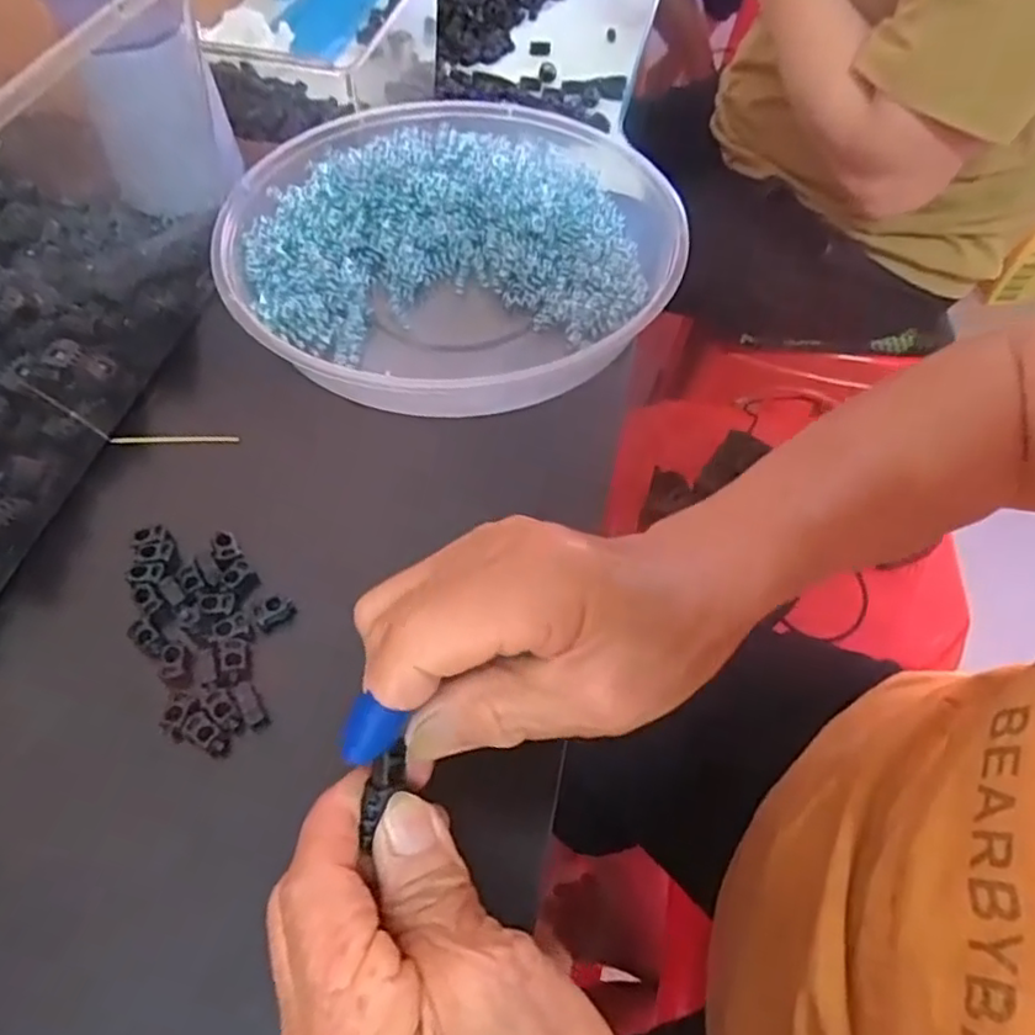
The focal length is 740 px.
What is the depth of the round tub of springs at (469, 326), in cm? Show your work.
Opposite edges: (210, 251), (688, 251)
True size ≈ 25.7 cm
Apparent size = 688 - 210 = 478 px
Depth = focal length * true size / apparent size = 740 * 25.7 / 478 = 39.8 cm
